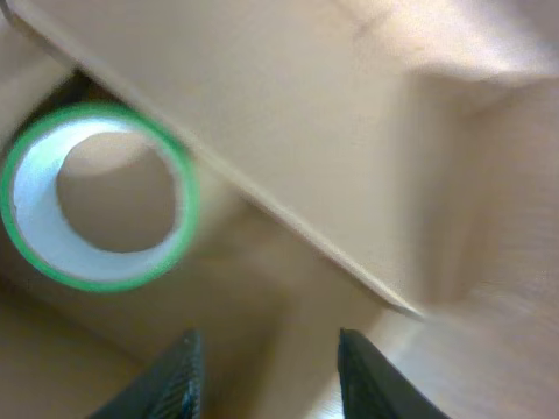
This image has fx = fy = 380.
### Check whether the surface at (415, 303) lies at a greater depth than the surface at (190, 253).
Nope

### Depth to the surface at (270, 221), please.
251 mm

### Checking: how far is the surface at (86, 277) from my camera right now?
189 mm

